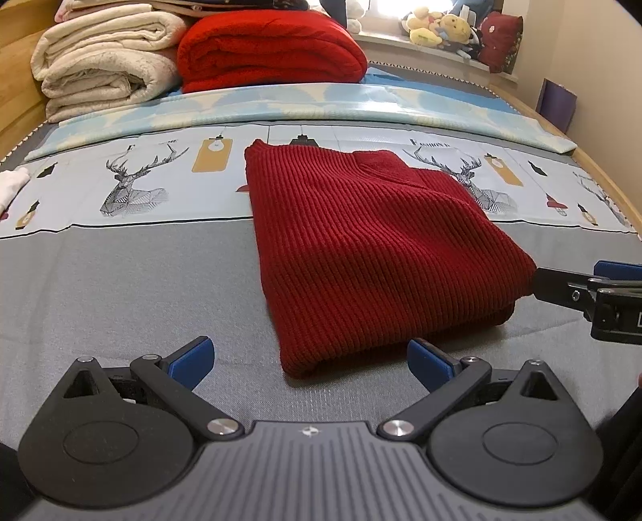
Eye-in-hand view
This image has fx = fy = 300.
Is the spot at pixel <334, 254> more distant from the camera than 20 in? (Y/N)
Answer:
N.
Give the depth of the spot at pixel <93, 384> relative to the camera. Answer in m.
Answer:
0.070 m.
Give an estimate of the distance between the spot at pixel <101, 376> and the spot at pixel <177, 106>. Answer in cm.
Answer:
81.8 cm.
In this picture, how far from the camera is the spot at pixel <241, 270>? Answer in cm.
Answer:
32.2 cm.
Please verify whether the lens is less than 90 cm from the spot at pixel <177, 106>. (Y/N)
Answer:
Y.
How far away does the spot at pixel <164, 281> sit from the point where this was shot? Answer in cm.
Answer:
30.6 cm.
